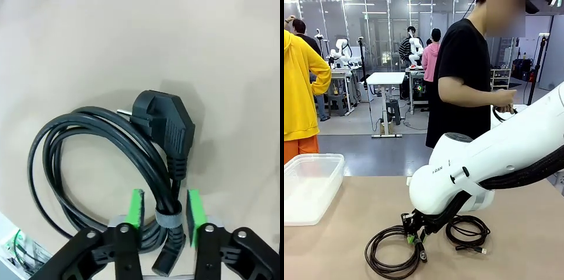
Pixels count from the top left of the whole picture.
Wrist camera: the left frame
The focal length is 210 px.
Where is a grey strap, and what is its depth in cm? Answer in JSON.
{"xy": [167, 219], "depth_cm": 14.5}
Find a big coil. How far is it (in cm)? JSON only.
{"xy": [139, 152], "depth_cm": 13.9}
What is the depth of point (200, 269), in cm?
7.5
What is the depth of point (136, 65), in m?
0.156
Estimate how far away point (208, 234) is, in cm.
9.8
